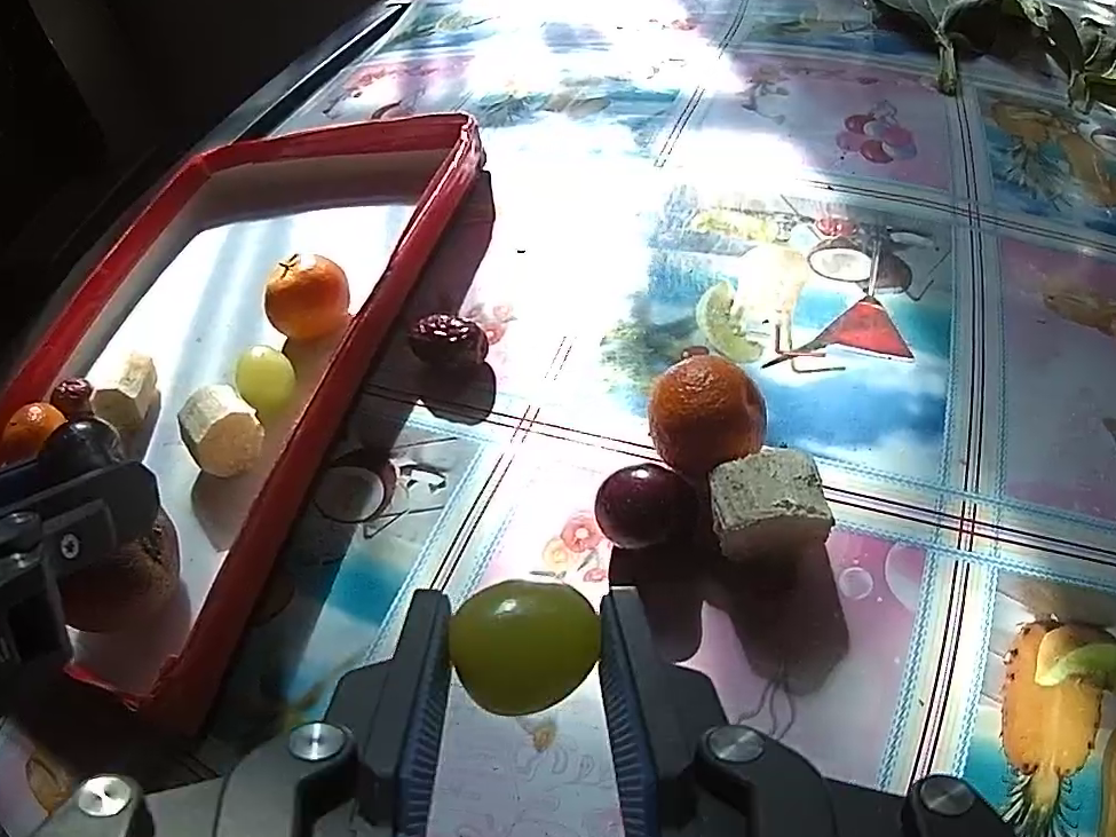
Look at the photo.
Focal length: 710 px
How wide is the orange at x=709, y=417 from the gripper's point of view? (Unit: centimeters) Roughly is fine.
3 cm

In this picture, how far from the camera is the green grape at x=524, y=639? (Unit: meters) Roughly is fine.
0.11 m

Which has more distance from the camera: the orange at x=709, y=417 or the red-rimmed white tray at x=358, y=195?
the red-rimmed white tray

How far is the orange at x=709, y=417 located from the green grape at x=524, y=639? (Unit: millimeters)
95 mm

